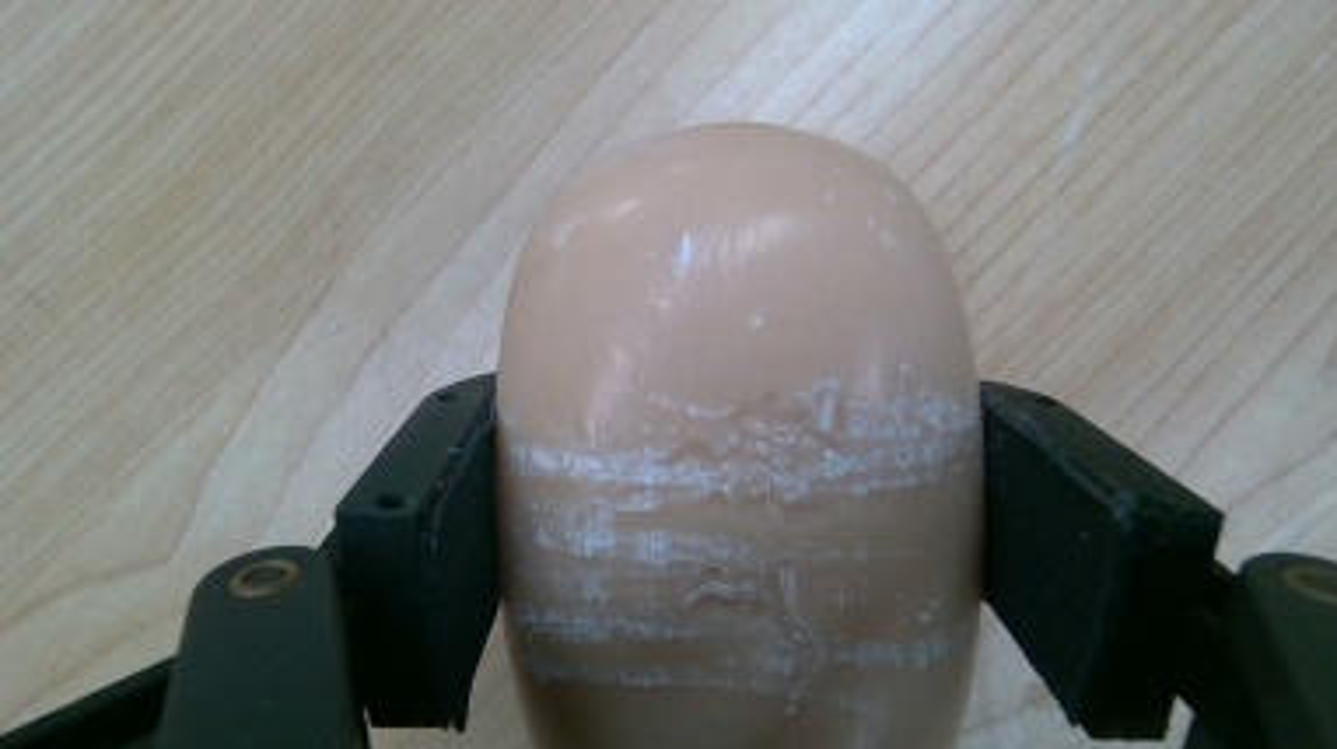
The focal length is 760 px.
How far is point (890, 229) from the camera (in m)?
0.07
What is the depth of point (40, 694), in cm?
14.1
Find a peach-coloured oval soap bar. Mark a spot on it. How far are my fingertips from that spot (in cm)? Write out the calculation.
Where the fingertips would meet: pixel (726, 433), depth ≈ 11.2 cm
Peach-coloured oval soap bar: pixel (743, 432), depth ≈ 7.0 cm
Forward = object depth - fingertip depth = 7.0 - 11.2 = -4.2 cm
Right of the fingertips ≈ -0.2 cm
Down from the fingertips ≈ -0.1 cm
Straight-line distance = sqrt(forward^2 + right^2 + down^2) = sqrt((-4.2)^2 + (-0.2)^2 + (-0.1)^2) = 4.2 cm
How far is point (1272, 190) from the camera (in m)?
0.13
